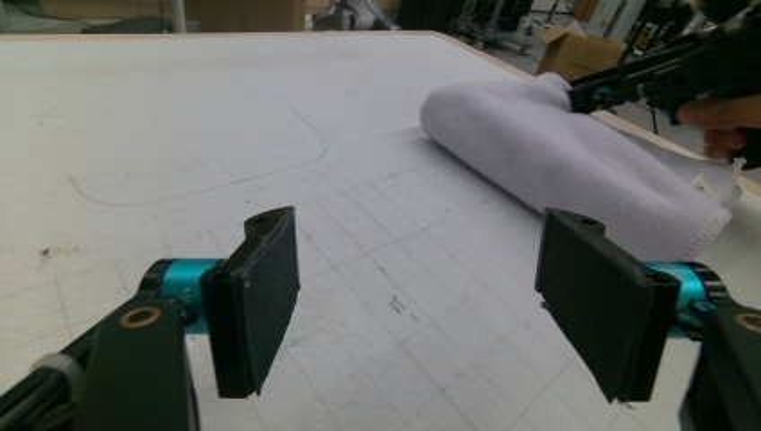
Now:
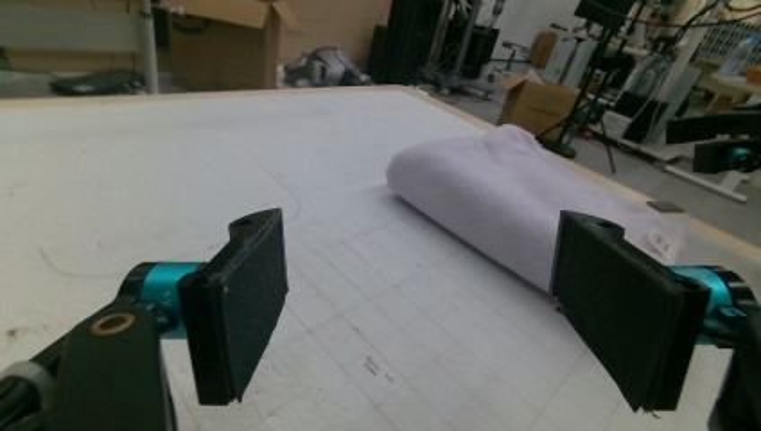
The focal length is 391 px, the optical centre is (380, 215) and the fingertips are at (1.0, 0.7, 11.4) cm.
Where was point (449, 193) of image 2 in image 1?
[484, 139]
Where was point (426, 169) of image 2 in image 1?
[460, 113]
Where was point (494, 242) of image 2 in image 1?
[530, 188]
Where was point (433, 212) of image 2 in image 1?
[466, 157]
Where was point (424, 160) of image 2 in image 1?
[458, 104]
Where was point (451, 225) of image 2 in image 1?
[485, 170]
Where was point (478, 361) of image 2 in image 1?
[507, 307]
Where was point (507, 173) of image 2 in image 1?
[545, 122]
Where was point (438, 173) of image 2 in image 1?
[473, 118]
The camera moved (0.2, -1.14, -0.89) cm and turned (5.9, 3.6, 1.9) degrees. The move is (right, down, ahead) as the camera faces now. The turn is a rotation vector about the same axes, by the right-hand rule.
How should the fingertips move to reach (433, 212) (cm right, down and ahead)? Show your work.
In image 1: (466, 157)
Lens distortion: small
Without the rotation = (466, 157) rotated by (-5.9, -3.6, -1.9) degrees = (439, 196)
Parallax in y = 196 - 212 = -16 px
Pixels from centre = 196 - 215 = -19 px
Depth = (focal length * move down - pixels from centre * move ahead) / parallax = (391 * (-1.14) - (-19) * (-0.89)) / (-16) = (-445.74 - 16.91) / (-16) = -462.65 / (-16) = 28.9 cm
Right of the camera = (x - centre x) * depth / focal length = (433 - 380) * 28.9 / 391 = 3.9 cm
Down from the camera = (y - centre y) * depth / focal length = (212 - 215) * 28.9 / 391 = -0.2 cm
Offset = (right, down, depth) - fingertips = (3.9, -0.2, 28.9) - (1.0, 0.7, 11.4) = (2.9, -0.9, 17.5) cm
Between the fingers? no
